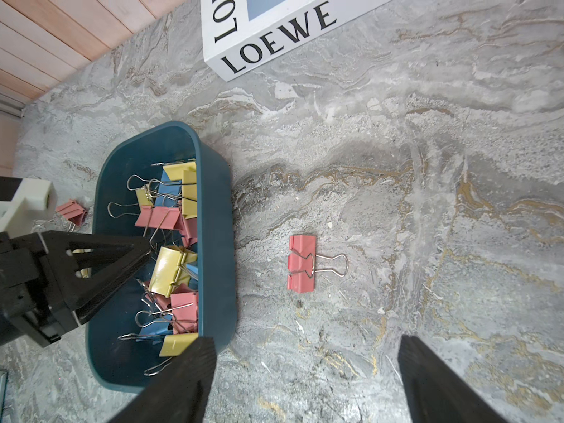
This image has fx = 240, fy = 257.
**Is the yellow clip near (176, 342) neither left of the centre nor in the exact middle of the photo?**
No.

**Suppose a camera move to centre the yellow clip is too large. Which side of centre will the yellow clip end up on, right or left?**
Right.

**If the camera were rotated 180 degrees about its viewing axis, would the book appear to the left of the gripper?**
No.

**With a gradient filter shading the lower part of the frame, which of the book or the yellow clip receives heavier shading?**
The yellow clip.

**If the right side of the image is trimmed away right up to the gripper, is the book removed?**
No.

